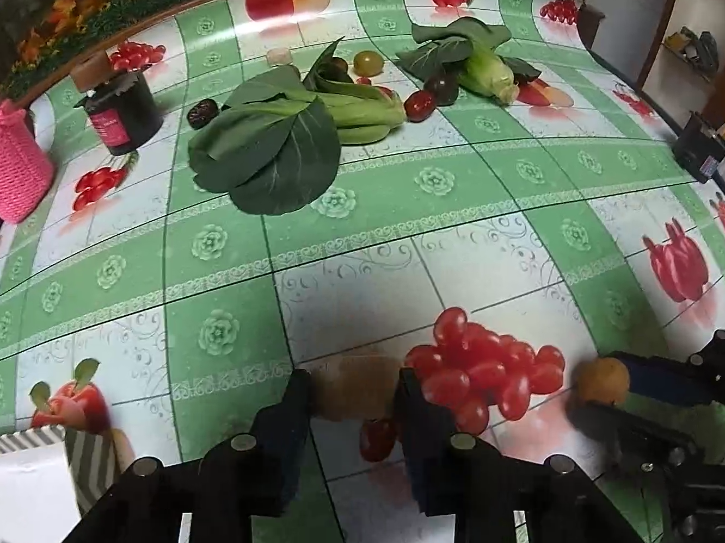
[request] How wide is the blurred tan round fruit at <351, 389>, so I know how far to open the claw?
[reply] Somewhere near 28mm.
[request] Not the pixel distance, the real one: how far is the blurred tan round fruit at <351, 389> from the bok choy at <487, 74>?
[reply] 241mm or so.
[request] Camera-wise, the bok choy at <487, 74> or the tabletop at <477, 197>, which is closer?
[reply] The tabletop, by the look of it.
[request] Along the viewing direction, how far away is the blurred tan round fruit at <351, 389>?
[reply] It's about 108mm away.
